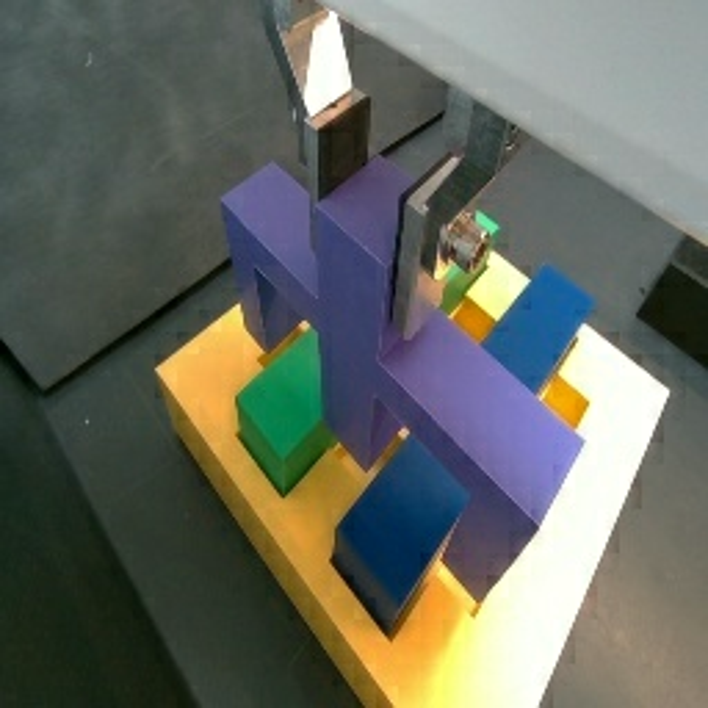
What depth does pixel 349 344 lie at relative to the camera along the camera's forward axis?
0.518 ft

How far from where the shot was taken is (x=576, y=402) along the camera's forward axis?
27.8cm

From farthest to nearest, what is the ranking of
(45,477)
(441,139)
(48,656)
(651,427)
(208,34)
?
(441,139)
(208,34)
(651,427)
(45,477)
(48,656)

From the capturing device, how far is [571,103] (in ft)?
0.209

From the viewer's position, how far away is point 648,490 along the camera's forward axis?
30.5 cm

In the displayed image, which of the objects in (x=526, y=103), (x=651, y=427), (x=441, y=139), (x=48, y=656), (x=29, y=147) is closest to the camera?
(x=526, y=103)

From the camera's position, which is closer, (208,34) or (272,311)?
(272,311)

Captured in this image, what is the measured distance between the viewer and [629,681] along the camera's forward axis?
0.801 feet

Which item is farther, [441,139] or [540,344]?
[441,139]

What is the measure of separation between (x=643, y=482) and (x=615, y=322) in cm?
12.3

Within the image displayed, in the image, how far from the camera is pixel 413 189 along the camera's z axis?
11.3cm

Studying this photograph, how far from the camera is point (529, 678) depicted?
0.633 ft

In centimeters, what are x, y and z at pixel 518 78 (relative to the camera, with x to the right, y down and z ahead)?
(2.8, -3.3, 6.9)

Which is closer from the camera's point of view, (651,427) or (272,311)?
(272,311)

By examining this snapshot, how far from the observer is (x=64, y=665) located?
0.158m

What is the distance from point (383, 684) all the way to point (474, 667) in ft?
0.139

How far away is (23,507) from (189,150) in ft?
0.769

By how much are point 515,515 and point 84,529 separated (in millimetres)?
228

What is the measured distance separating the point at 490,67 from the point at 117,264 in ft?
1.038

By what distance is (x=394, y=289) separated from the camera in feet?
0.437

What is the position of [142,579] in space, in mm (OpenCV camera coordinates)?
(-118, 97, 249)

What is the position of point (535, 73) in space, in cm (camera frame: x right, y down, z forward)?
(2.9, -3.3, 6.6)

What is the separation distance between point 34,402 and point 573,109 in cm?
33.9
